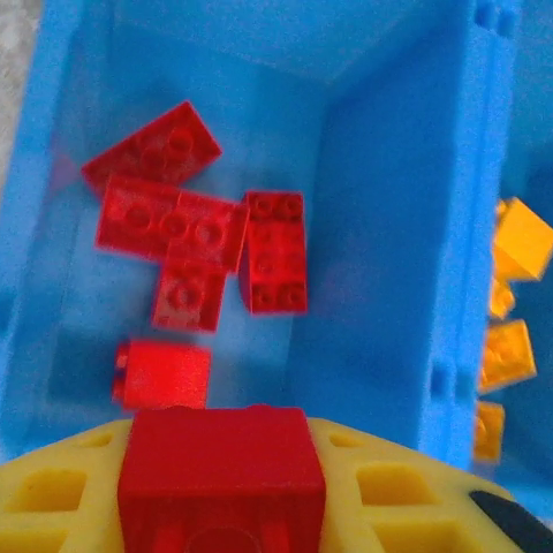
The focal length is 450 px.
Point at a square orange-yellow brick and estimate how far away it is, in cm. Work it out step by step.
Position in the image: (524, 242)
Endpoints: (526, 206), (526, 280)
Apparent span = 280 - 206 = 74 px
True span ≈ 4.3 cm
Depth = focal length × true span / apparent span = 450 × 4.3 / 74 = 26.1 cm
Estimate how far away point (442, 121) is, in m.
0.17
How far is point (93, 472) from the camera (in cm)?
6.9
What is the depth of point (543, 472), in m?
0.25
